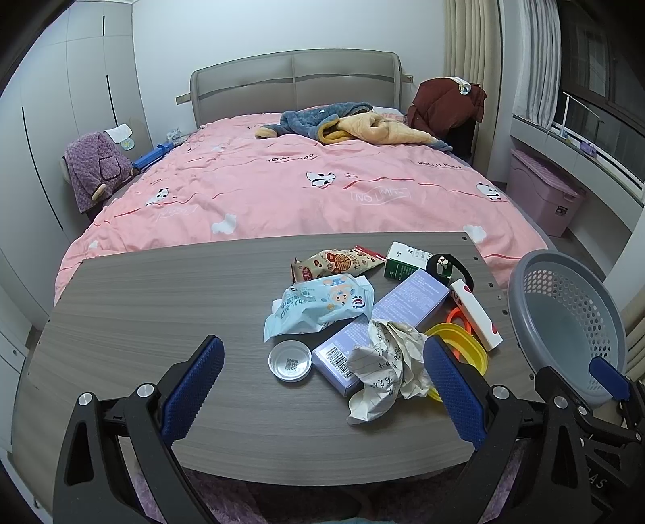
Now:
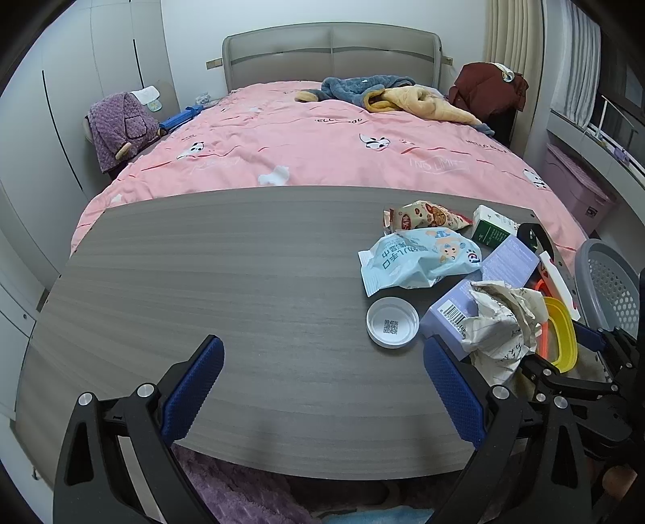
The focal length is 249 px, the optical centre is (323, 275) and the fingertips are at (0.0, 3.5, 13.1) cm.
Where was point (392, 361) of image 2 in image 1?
[290, 392]
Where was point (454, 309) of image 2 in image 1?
[336, 351]
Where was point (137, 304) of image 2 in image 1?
[112, 347]
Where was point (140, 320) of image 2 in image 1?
[114, 360]
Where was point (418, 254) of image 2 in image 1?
[304, 306]
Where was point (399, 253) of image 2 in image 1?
[291, 305]
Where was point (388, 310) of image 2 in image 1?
[290, 351]
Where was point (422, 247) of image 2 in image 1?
[311, 298]
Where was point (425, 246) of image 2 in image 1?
[315, 296]
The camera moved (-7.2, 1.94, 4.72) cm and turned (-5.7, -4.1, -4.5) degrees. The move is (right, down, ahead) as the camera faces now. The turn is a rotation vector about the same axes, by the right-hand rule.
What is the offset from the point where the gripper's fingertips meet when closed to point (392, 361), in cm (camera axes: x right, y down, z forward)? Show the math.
Same point in image 1: (290, 392)
Lens distortion: too large to triangulate
Depth by eye ≈ 16.9 cm
Right of the camera ≈ 5.0 cm
Down from the camera ≈ 6.3 cm
Offset = (right, down, depth) − fingertips = (5.0, 6.3, 16.9) − (0.0, 3.5, 13.1) = (5.0, 2.8, 3.8) cm
If I closed now, would that point be between the fingertips? no
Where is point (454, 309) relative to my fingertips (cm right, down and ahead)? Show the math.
Same point in image 1: (336, 351)
Lens distortion: too large to triangulate
Depth by eye ≈ 15.6 cm
Right of the camera ≈ 9.2 cm
Down from the camera ≈ 2.4 cm
Offset = (right, down, depth) − fingertips = (9.2, 2.4, 15.6) − (0.0, 3.5, 13.1) = (9.2, -1.1, 2.5) cm
If I closed now, would that point be between the fingertips? no
